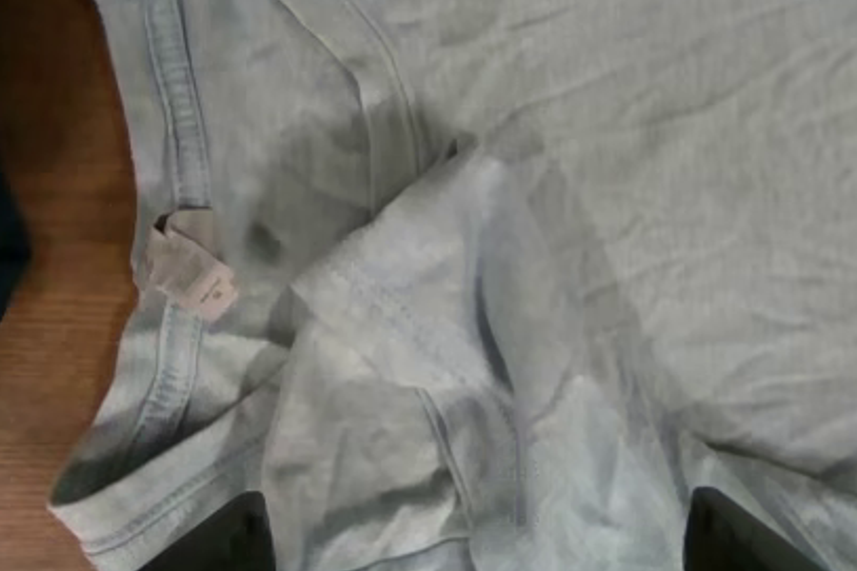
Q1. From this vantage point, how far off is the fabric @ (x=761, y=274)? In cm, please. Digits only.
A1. 24.2

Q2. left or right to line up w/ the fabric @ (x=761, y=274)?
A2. right

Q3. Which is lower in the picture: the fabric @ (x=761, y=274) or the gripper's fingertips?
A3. the gripper's fingertips

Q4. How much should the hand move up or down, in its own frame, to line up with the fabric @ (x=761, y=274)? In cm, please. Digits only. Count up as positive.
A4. -3.2

